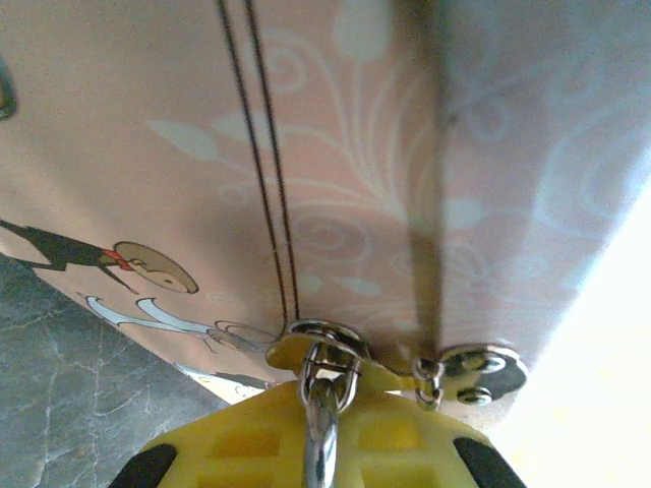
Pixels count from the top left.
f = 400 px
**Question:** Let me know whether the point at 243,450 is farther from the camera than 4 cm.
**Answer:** Yes.

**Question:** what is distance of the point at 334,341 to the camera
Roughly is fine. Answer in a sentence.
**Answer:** The distance from the camera to the point at 334,341 is 7 cm.

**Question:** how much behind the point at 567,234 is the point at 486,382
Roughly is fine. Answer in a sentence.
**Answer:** The additional distance from the camera to the point at 486,382, beyond the point at 567,234, is 3 cm.

